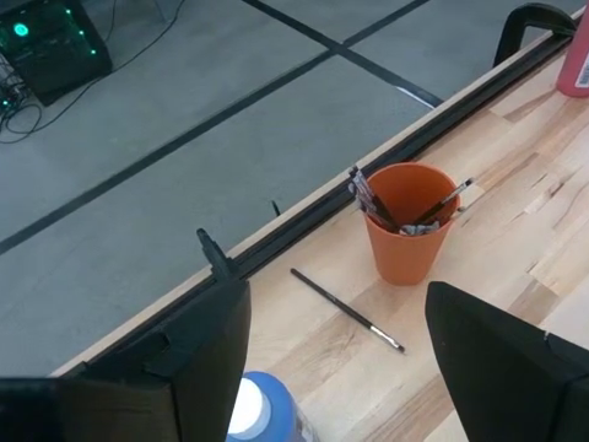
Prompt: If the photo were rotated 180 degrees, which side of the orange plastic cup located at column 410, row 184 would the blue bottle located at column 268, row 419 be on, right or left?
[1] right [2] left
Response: 1

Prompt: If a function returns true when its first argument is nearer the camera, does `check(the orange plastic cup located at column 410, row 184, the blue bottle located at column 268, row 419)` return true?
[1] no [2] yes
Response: 1

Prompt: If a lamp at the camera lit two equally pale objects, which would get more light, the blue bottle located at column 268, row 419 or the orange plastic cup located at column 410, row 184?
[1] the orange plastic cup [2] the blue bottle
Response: 2

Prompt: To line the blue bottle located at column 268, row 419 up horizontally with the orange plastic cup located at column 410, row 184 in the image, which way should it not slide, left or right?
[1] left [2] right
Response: 1

